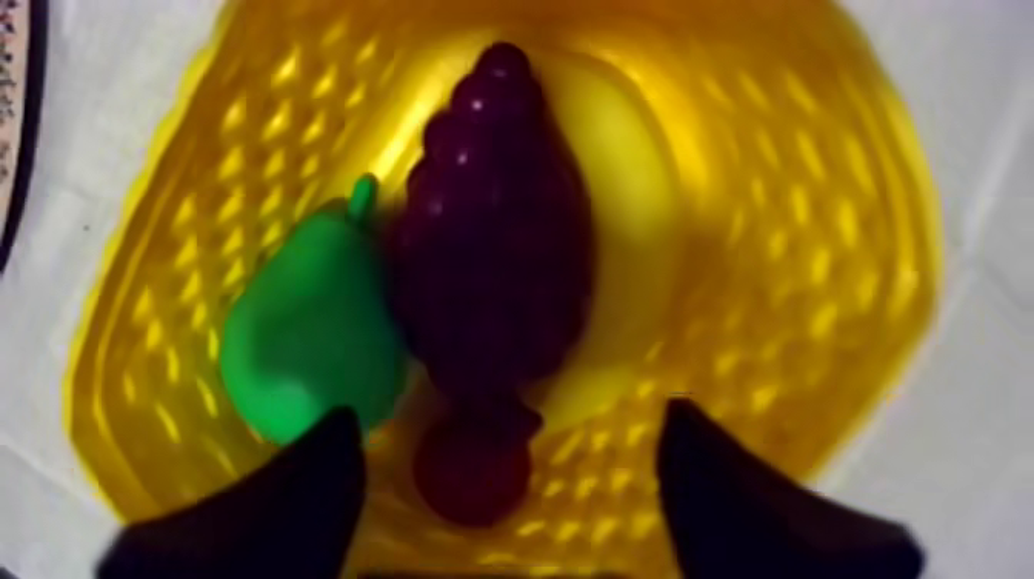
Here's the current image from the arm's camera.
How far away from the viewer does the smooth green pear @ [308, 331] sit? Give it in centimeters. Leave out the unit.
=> 17
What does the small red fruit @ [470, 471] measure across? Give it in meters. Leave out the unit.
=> 0.04
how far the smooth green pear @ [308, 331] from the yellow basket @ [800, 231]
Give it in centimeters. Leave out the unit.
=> 15
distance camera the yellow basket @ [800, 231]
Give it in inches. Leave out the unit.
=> 7
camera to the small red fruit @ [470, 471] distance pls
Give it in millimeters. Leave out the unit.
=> 202
